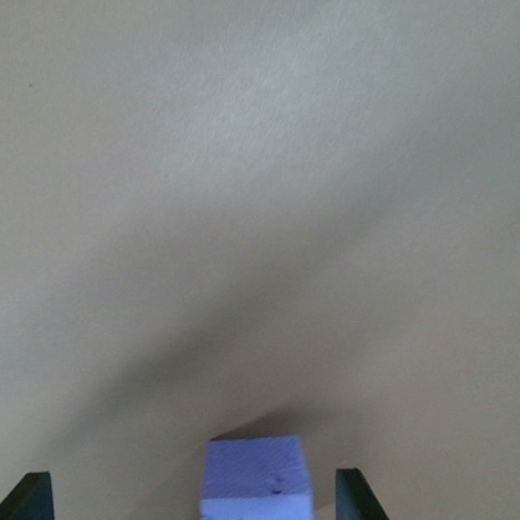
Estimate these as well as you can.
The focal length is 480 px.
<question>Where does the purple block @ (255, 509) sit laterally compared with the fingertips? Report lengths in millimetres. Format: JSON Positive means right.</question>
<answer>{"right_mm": 27}</answer>
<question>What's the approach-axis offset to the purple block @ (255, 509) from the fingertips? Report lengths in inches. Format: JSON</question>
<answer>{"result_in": 3.3}</answer>
